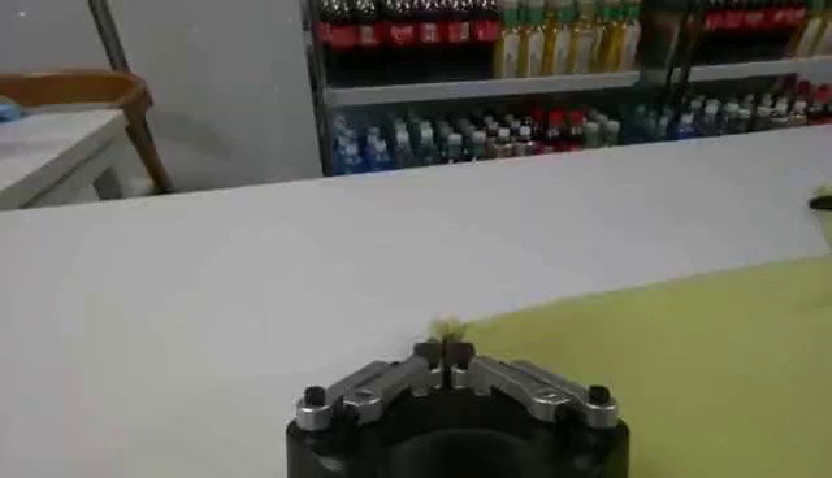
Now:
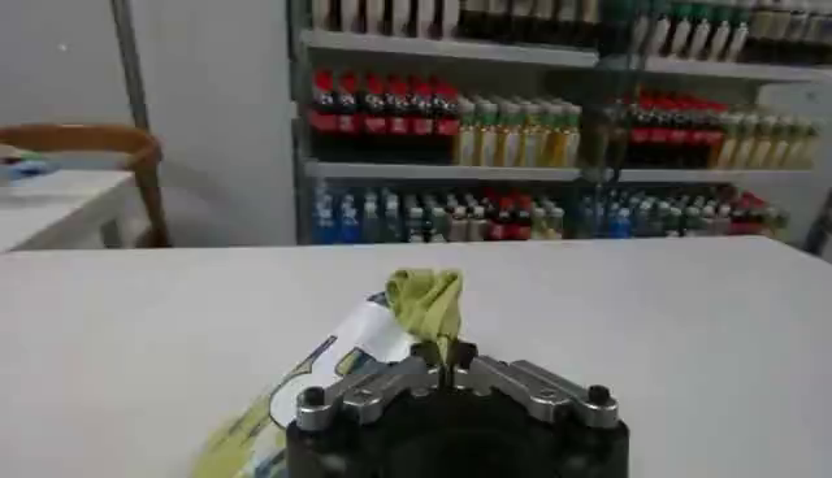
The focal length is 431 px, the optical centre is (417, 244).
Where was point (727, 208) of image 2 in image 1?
[801, 104]
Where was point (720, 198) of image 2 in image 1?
[792, 93]
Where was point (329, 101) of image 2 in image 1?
[345, 10]
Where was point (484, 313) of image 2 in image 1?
[684, 240]
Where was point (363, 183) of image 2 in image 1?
[389, 111]
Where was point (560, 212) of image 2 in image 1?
[616, 125]
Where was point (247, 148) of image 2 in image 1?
[246, 86]
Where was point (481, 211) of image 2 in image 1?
[528, 131]
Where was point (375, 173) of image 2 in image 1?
[404, 96]
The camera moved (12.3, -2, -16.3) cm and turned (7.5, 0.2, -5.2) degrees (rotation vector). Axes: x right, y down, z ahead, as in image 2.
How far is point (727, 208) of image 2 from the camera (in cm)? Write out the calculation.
In image 1: (801, 104)
Lens distortion: small
Without the rotation = (801, 104) rotated by (-7.5, -0.2, 5.2) degrees = (796, 198)
Shift in x = 796 − 727 = 69 px
Pixels from centre = 796 − 417 = 379 px
Depth = (focal length × move right − pixels from centre × move ahead) / shift = (431 × 12.3 − 379 × (-16.3)) / 69 = (5301.3 − (-6177.7)) / 69 = 11479 / 69 = 166.4 cm
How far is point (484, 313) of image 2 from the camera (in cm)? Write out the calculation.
In image 1: (684, 240)
Lens distortion: small
Without the rotation = (684, 240) rotated by (-7.5, -0.2, 5.2) degrees = (682, 321)
Shift in x = 682 − 484 = 198 px
Pixels from centre = 682 − 417 = 265 px
Depth = (focal length × move right − pixels from centre × move ahead) / shift = (431 × 12.3 − 265 × (-16.3)) / 198 = (5301.3 − (-4319.5)) / 198 = 9620.8 / 198 = 48.6 cm
